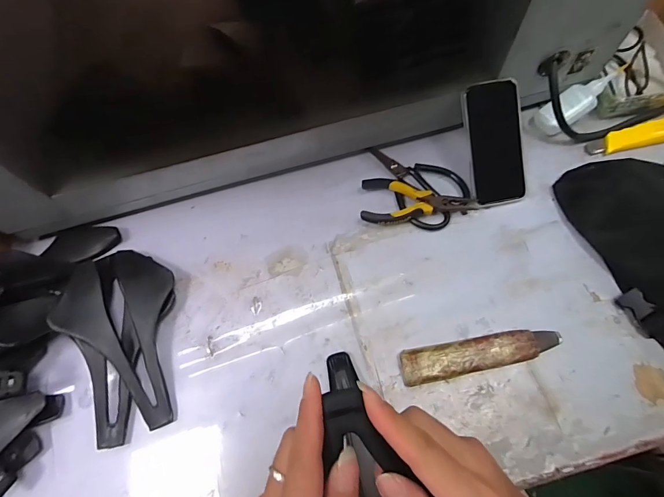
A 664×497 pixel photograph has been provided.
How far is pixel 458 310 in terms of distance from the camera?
470mm

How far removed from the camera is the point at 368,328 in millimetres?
466

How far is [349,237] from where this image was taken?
52.3 cm

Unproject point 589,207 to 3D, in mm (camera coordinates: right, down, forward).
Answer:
(346, -55, 492)

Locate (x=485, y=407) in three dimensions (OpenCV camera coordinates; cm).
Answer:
(17.6, 18.3, 42.0)

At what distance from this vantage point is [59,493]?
0.41 m

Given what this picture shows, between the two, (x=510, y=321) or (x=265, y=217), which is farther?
(x=265, y=217)

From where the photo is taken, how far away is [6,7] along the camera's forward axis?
52.8cm

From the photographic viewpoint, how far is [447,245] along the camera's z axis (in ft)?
1.65

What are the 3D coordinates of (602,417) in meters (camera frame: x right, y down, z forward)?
(0.309, 0.193, 0.417)

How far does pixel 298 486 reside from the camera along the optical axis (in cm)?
20.9

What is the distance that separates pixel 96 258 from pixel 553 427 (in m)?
0.60

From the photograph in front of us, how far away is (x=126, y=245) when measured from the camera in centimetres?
52.8

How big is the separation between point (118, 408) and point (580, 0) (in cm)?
74.3

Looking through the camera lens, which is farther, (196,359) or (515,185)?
(515,185)

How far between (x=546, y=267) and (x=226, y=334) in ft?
1.41

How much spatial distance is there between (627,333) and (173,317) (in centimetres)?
57.4

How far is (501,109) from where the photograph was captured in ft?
1.65

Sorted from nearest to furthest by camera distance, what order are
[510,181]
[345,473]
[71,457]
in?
[345,473] < [71,457] < [510,181]

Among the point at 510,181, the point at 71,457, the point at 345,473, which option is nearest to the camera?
the point at 345,473

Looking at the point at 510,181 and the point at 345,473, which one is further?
the point at 510,181

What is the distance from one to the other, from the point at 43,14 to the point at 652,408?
101.6 cm

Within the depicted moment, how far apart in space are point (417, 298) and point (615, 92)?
1.480 ft
